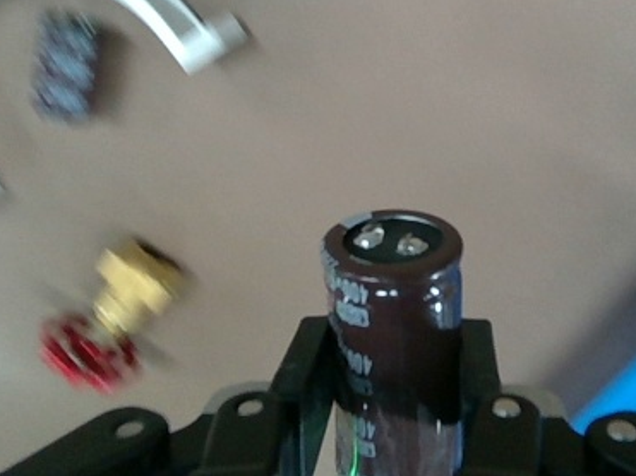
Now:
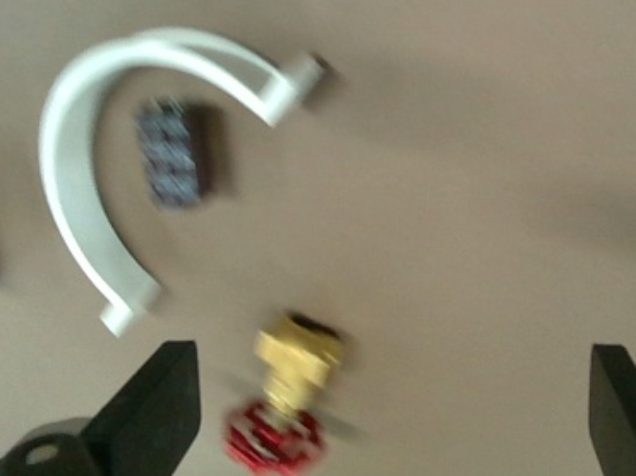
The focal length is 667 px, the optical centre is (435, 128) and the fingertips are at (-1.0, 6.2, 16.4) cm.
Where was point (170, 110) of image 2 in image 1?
[80, 27]
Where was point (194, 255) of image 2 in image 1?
[50, 166]
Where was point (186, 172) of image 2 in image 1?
[80, 88]
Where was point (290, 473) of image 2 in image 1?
[106, 388]
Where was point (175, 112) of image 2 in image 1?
[85, 30]
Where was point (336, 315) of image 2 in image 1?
[182, 250]
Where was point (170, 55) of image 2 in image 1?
out of view
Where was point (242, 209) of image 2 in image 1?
[119, 134]
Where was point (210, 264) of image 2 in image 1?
[65, 177]
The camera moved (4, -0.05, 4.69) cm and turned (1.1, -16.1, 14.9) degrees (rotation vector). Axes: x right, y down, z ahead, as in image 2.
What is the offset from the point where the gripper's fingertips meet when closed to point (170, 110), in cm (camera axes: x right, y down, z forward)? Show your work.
Match in image 1: (80, 27)
Lens distortion: small
With the camera's turn undone = (80, 27) rotated by (-1.1, 16.1, -14.9) degrees = (282, 112)
Shift in x = 282 - 170 = 112 px
Pixels from centre = 282 - 435 = -153 px
Depth = (focal length * move right - pixels from centre * move ahead) / shift = (667 * 4 - (-153) * 4.69) / 112 = (2668 - (-717.57)) / 112 = 3385.57 / 112 = 30.2 cm
Right of the camera = (x - centre x) * depth / focal length = (170 - 435) * 30.2 / 667 = -12.0 cm
Down from the camera = (y - centre y) * depth / focal length = (110 - 128) * 30.2 / 667 = -0.8 cm
From the fingertips = (right, down, depth) - fingertips = (-12.0, -0.8, 30.2) - (-1.0, 6.2, 16.4) = (-11.0, -7.0, 13.8) cm
Would closing now pinch that exact spot? no
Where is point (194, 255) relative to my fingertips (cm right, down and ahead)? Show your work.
Match in image 1: (50, 166)
Lens distortion: small
With the camera's turn undone = (50, 166) rotated by (-1.1, 16.1, -14.9) degrees = (289, 239)
Shift in x = 289 - 194 = 95 px
Pixels from centre = 289 - 435 = -146 px
Depth = (focal length * move right - pixels from centre * move ahead) / shift = (667 * 4 - (-146) * 4.69) / 95 = (2668 - (-684.74)) / 95 = 3352.74 / 95 = 35.3 cm
Right of the camera = (x - centre x) * depth / focal length = (194 - 435) * 35.3 / 667 = -12.8 cm
Down from the camera = (y - centre y) * depth / focal length = (255 - 128) * 35.3 / 667 = 6.7 cm
From the fingertips = (right, down, depth) - fingertips = (-12.8, 6.7, 35.3) - (-1.0, 6.2, 16.4) = (-11.8, 0.5, 18.9) cm
Would closing now pinch that exact spot? no
